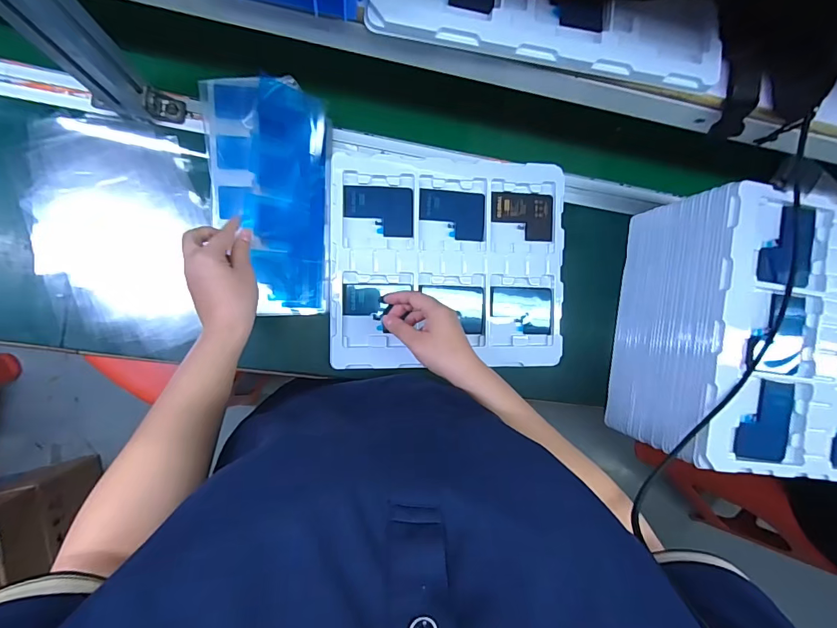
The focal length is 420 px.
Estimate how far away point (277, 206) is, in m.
0.501
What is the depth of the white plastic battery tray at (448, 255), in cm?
57.1
